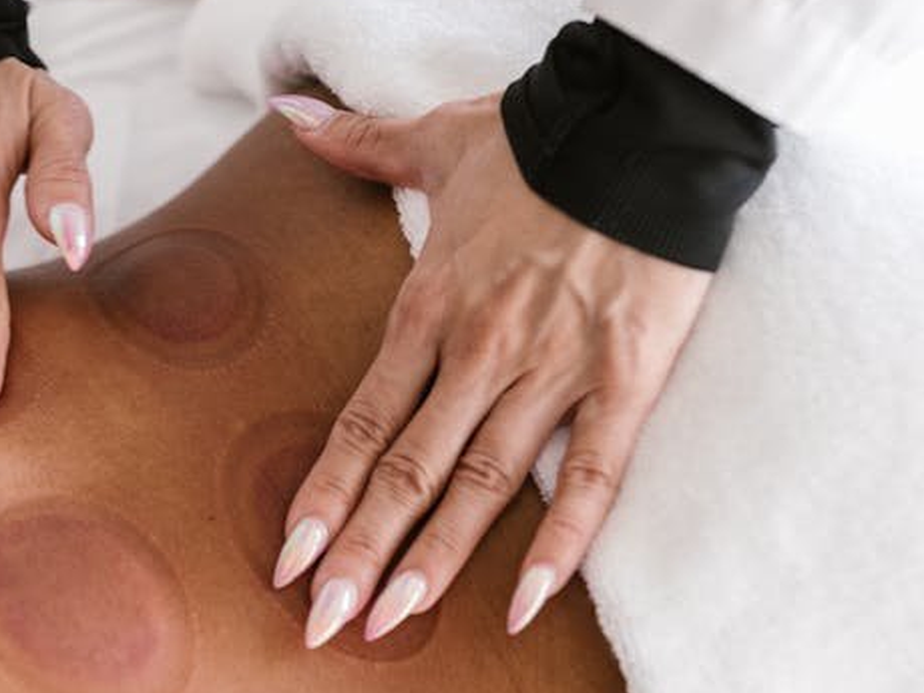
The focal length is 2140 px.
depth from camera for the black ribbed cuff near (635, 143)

24.8 in

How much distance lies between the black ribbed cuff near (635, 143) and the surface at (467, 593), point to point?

5.6 in

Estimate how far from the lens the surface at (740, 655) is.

23.9 in

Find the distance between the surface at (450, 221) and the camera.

25.9 in

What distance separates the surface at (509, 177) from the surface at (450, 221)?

0.9 in

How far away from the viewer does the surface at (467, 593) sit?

25.1 in

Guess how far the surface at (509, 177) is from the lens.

25.6 in

